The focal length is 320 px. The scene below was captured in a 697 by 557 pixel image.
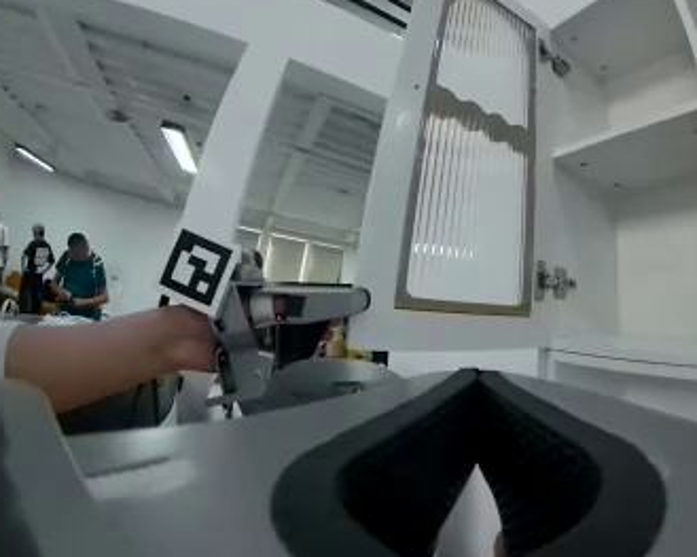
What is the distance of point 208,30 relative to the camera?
4.260 feet

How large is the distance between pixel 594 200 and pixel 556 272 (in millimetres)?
197

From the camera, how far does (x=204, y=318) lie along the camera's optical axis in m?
0.309

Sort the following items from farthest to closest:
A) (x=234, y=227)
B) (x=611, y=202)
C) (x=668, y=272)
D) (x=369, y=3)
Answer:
(x=369, y=3) → (x=234, y=227) → (x=611, y=202) → (x=668, y=272)

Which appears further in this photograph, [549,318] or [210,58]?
[210,58]

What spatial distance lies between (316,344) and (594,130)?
2.105ft

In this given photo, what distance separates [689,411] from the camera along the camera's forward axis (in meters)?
0.336

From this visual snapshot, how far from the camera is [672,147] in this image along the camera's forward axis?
0.895ft

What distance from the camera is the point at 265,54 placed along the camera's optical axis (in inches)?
53.14

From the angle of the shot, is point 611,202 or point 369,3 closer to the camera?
point 611,202

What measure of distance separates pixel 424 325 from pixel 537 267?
20.0 centimetres

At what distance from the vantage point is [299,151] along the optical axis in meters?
2.616

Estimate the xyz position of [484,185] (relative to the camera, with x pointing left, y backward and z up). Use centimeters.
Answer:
(-17.5, -38.7, 12.4)

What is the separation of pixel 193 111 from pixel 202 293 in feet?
9.254

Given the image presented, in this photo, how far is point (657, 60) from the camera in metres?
0.357

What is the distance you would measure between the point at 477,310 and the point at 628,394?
413 millimetres

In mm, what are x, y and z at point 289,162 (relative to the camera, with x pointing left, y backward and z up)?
(599, -3045, 1065)

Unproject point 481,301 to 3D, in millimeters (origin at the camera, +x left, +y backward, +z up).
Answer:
(-164, -384, -34)

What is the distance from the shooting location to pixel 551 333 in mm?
414

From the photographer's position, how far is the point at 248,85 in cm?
133.9

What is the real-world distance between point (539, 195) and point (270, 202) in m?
4.509

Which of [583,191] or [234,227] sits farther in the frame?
[234,227]

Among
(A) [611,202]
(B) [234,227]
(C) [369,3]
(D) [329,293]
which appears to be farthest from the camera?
(C) [369,3]
